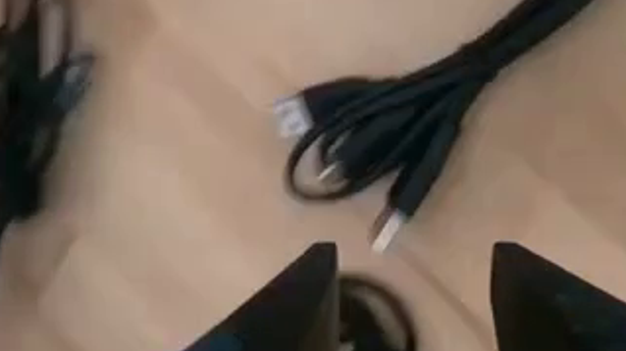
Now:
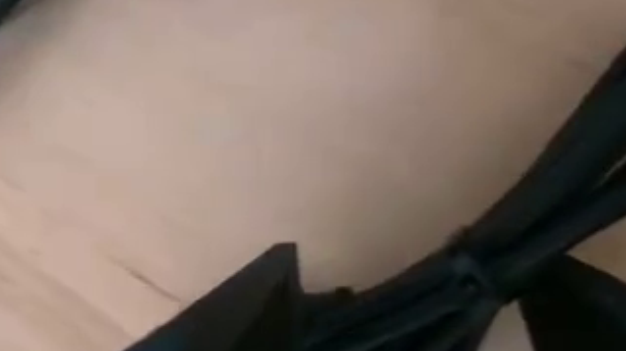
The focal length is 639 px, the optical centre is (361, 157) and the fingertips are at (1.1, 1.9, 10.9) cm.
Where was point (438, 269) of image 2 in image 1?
[448, 63]
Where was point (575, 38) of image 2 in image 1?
out of view
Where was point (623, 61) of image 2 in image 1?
out of view
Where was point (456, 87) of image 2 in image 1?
out of view
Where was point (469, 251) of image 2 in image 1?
[467, 53]
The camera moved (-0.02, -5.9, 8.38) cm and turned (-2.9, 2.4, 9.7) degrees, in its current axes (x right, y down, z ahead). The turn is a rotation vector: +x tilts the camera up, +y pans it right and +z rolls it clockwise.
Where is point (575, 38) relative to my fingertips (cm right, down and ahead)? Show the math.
In image 1: out of view, so can't triangulate
Estimated depth ≈ 10.1 cm
Right of the camera = (x - centre x) · depth / focal length = (575 - 361) · 10.1 / 639 = 3.4 cm
Down from the camera = (y - centre y) · depth / focal length = (38 - 157) · 10.1 / 639 = -1.9 cm
From the fingertips = (right, down, depth) - fingertips = (3.4, -1.9, 10.1) - (1.1, 1.9, 10.9) = (2.3, -3.8, -0.8) cm
Between the fingers? no
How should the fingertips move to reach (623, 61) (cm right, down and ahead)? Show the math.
In image 1: out of view, so can't triangulate
Estimated depth ≈ 9.0 cm
Right of the camera = (x - centre x) · depth / focal length = (623 - 361) · 9.0 / 639 = 3.7 cm
Down from the camera = (y - centre y) · depth / focal length = (61 - 157) · 9.0 / 639 = -1.4 cm
From the fingertips = (right, down, depth) - fingertips = (3.7, -1.4, 9.0) - (1.1, 1.9, 10.9) = (2.6, -3.3, -1.9) cm
Between the fingers? no
